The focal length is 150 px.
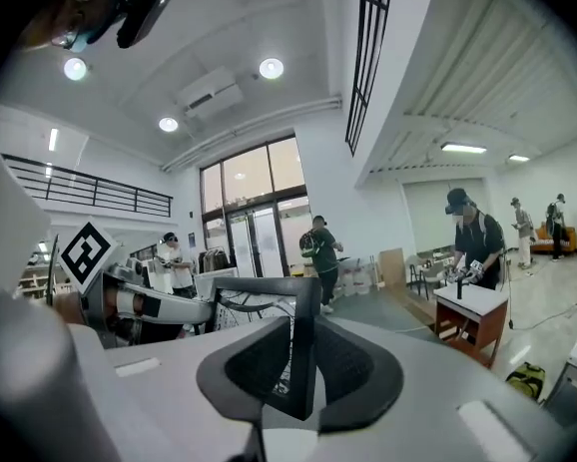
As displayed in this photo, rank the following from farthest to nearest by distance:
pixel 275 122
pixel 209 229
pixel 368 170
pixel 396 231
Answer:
pixel 209 229, pixel 275 122, pixel 396 231, pixel 368 170

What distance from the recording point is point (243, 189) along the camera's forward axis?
4.23 metres

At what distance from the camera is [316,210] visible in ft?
11.53

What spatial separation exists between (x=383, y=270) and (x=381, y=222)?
1.13 m

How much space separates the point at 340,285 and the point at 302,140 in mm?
3700

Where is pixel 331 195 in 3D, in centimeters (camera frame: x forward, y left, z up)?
(344.8, -102.3, 86.4)

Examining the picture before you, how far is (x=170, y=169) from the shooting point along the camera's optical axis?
14.337ft

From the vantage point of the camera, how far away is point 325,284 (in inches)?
91.31

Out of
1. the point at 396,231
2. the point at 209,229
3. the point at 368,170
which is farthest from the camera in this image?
the point at 209,229

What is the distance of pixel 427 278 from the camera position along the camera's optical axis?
1.88 m

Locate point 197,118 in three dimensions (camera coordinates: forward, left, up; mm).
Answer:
(3332, 2548, 3129)

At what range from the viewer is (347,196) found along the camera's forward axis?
132.01 inches

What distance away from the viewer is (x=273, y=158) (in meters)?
4.10

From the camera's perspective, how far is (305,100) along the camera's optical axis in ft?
10.75

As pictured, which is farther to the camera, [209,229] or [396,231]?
[209,229]

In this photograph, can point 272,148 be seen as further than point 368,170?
Yes

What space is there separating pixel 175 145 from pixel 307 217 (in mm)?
4940

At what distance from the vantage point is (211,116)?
11.245 feet

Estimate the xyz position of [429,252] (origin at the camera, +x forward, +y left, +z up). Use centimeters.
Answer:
(271.5, -336.8, -48.2)

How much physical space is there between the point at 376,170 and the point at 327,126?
69.74 inches

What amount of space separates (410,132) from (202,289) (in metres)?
3.44

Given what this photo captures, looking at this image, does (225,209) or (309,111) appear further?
(225,209)

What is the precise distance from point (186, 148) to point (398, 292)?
22.655 feet
